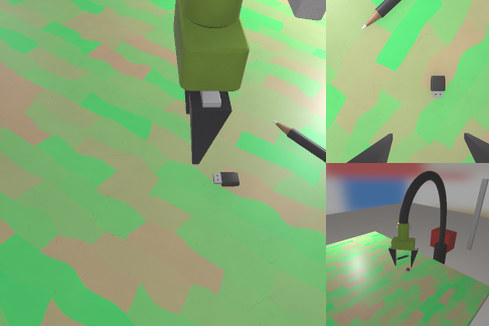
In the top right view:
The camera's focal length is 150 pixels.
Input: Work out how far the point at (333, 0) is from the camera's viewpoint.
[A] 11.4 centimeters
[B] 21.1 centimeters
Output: [B]
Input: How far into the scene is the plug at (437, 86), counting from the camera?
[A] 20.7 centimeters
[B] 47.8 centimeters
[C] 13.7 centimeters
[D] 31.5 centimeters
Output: [A]
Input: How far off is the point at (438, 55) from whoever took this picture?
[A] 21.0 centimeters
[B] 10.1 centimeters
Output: [A]
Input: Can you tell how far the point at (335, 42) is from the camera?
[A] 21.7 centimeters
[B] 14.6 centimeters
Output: [A]
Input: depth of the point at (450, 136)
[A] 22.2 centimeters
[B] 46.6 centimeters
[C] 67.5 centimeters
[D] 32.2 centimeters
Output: [A]
